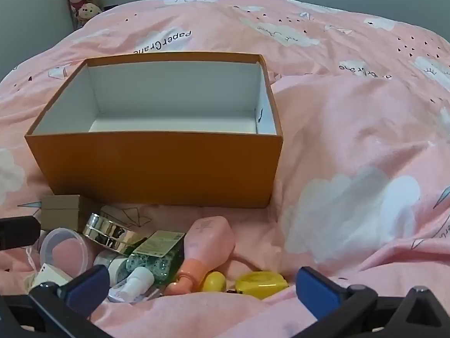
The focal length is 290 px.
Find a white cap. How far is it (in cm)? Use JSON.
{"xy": [138, 282], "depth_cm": 25.3}
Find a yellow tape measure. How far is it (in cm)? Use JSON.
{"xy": [260, 281], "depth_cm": 28.1}
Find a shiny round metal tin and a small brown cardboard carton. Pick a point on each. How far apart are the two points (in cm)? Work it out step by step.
Shiny round metal tin: at (110, 235), depth ≈ 30.1 cm
Small brown cardboard carton: at (61, 214), depth ≈ 31.1 cm
Difference in the image plane ≈ 6.9 cm
Depth difference = 31.1 - 30.1 = 1.0 cm
Distance = sqrt(difference in the image plane^2 + depth difference^2) = sqrt(6.9^2 + 1.0^2) = 7.0 cm
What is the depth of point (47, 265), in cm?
25.0
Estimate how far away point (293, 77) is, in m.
0.458
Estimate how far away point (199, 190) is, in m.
0.339
